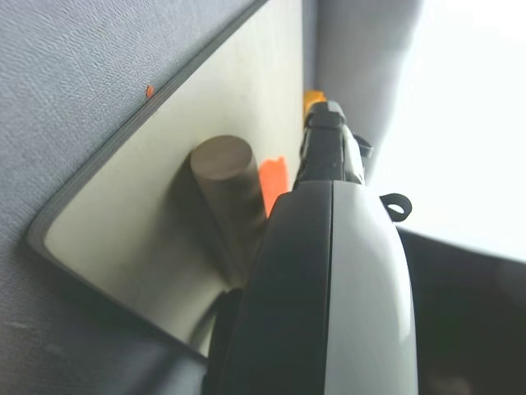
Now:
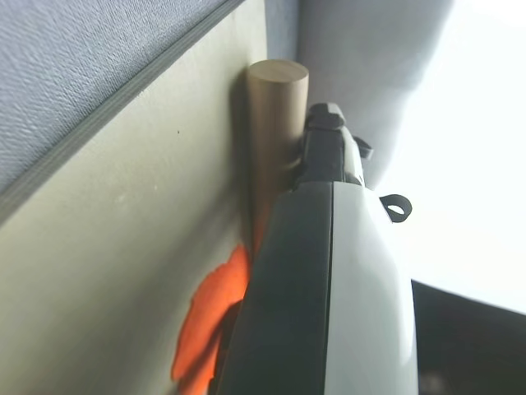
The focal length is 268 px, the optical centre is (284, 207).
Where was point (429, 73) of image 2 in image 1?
[417, 35]
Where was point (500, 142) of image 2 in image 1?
[480, 91]
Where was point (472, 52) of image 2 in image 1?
[449, 17]
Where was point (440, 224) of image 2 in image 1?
[438, 173]
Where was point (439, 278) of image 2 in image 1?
[442, 231]
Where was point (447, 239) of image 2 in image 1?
[446, 189]
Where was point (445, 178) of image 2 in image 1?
[439, 127]
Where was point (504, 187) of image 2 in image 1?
[488, 133]
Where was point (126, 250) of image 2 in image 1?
[244, 101]
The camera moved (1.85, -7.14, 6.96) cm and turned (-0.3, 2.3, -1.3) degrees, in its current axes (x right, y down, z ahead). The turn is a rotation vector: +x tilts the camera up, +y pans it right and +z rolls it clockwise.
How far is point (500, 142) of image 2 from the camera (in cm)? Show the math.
Same point in image 1: (480, 91)
Lens distortion: too large to triangulate
Depth ≈ 24.2 cm
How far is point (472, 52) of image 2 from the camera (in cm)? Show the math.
Same point in image 1: (449, 17)
Lens distortion: too large to triangulate
Depth ≈ 18.8 cm
